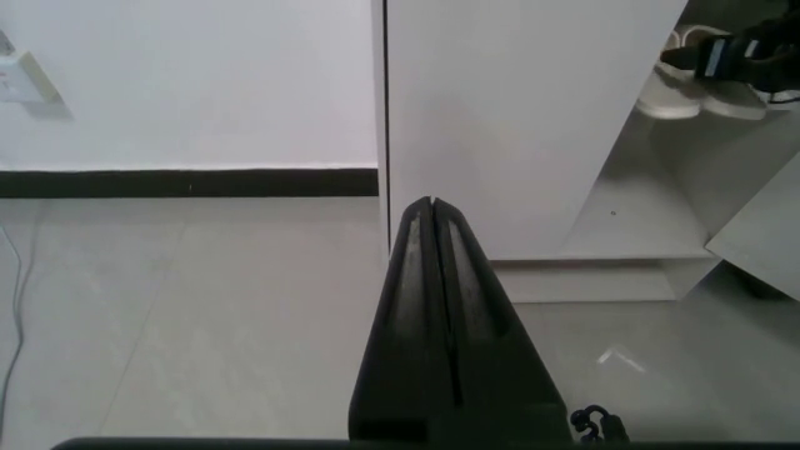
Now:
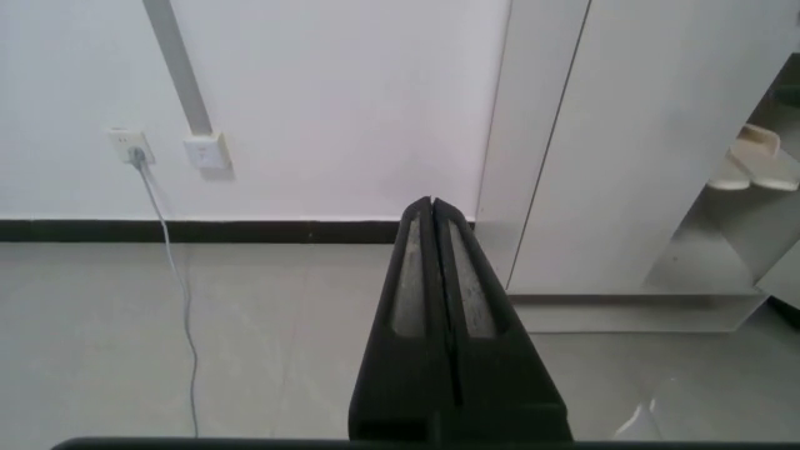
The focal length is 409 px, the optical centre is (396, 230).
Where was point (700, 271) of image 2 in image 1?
[642, 229]
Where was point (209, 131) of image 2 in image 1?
[7, 50]
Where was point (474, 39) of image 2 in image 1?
out of view
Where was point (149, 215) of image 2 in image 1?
out of view
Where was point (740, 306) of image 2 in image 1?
[690, 271]
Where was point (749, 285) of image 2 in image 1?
[699, 246]
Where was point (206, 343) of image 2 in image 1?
[40, 320]
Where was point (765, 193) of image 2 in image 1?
[728, 126]
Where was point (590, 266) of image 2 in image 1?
[490, 224]
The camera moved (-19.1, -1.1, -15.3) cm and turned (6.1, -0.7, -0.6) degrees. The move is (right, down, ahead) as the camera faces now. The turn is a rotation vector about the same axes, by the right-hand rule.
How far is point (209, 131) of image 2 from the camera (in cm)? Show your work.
Match in image 1: (7, 50)
Lens distortion: small
Corrected for the turn = (7, 50) rotated by (-6.1, 0.7, 0.6) degrees = (33, 98)
Parallax in x = 33 − 209 = -176 px
Pixels from centre = 33 − 396 = -363 px
Depth = (focal length × move right − pixels from centre × move ahead) ÷ parallax = (409 × (-19.1) − (-363) × (-15.3)) ÷ (-176) = (-7811.9 − 5553.9) ÷ (-176) = -13365.8 ÷ (-176) = 75.9 cm
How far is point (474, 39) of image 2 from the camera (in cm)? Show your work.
Match in image 1: out of view, so can't triangulate
Depth ≈ 65.3 cm
